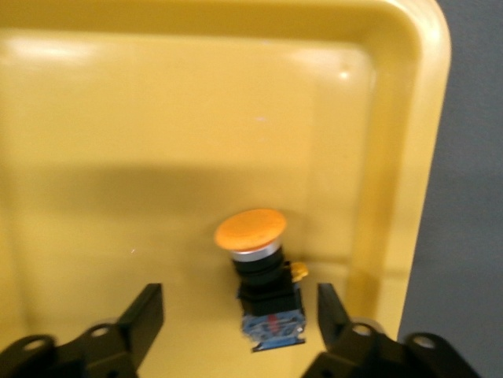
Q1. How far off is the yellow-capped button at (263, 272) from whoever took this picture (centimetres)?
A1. about 16.0 centimetres

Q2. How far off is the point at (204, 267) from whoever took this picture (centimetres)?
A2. about 19.6 centimetres

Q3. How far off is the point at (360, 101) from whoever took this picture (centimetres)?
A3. about 16.7 centimetres

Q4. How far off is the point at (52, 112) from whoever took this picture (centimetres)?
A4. about 17.3 centimetres

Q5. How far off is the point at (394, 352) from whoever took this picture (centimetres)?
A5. about 10.3 centimetres

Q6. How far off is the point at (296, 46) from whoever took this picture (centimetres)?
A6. about 16.1 centimetres

